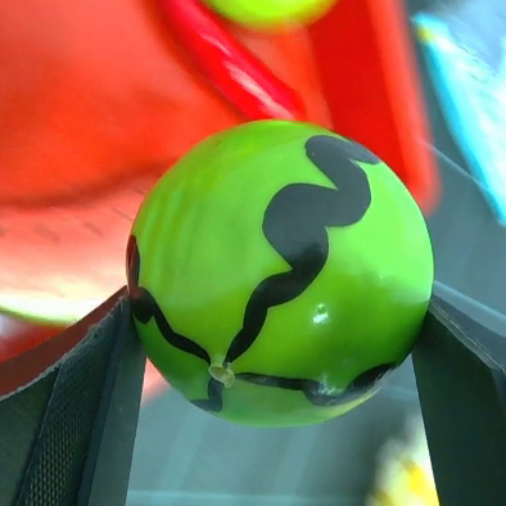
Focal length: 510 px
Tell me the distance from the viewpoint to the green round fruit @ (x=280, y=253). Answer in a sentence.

The green round fruit @ (x=280, y=253) lies at roughly 10.2 cm from the camera.

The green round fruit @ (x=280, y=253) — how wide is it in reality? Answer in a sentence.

The green round fruit @ (x=280, y=253) is approximately 7.0 cm in width.

